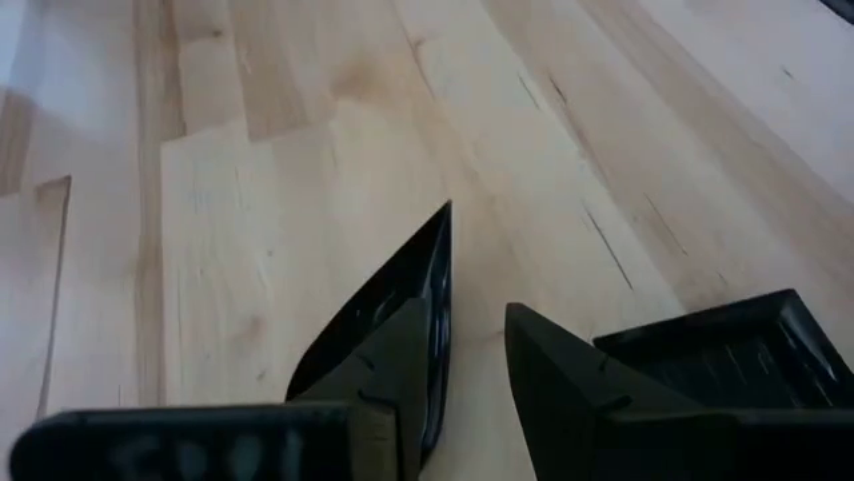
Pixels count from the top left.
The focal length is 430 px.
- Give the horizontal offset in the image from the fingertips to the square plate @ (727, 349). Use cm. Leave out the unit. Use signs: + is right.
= 8.2
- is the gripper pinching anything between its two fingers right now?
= it doesn't look like it's pinching anything, since there's an open gap between the fingers, though a dish sits right up by the left one.
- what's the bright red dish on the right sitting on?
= the dish on the right is actually black, not red, and it's on a wooden surface.
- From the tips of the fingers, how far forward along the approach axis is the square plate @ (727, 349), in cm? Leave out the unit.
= 1.7
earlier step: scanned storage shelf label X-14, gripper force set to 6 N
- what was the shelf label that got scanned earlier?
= the shelf label scanned earlier was X-14.
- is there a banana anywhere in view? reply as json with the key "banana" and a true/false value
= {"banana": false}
